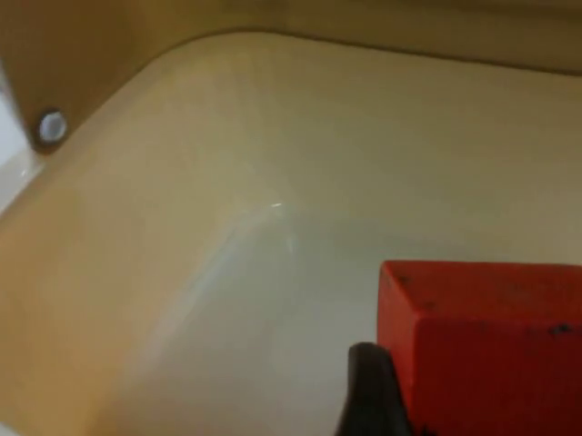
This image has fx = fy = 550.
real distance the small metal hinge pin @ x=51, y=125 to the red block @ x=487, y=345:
214 mm
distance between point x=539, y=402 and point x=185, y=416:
236 mm
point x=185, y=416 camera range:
293 mm
